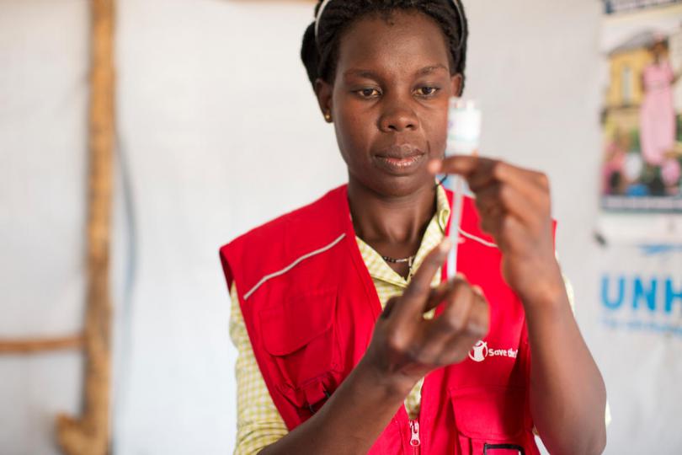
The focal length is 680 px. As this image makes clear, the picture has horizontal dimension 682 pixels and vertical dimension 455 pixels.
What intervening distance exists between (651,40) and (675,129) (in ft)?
0.76

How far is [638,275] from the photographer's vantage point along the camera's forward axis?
172 centimetres

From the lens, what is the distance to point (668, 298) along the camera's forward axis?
1681 mm

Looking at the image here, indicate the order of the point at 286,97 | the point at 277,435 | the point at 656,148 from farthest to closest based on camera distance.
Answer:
the point at 286,97, the point at 656,148, the point at 277,435

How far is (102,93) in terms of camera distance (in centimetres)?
217

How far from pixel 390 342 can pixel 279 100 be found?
5.33 ft

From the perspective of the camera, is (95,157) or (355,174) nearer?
(355,174)

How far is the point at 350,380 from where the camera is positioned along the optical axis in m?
0.72

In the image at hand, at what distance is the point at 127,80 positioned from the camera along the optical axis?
2.18 m

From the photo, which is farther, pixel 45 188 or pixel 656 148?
pixel 45 188

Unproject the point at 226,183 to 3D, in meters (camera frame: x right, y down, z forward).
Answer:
(-0.37, -0.14, 2.18)

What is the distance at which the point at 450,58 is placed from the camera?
3.42 ft

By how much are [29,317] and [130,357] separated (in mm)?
368

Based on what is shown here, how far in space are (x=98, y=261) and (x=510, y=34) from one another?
145 centimetres

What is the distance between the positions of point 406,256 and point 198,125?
51.8 inches

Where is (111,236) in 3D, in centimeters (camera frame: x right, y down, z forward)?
(-75, 3, 223)

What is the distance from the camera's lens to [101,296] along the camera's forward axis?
2240 mm

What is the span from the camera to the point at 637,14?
170 centimetres

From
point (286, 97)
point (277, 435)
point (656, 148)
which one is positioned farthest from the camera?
point (286, 97)

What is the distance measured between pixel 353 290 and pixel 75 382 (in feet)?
5.39

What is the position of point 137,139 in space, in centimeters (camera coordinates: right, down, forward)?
(-65, -28, 219)

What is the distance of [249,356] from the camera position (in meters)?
1.03
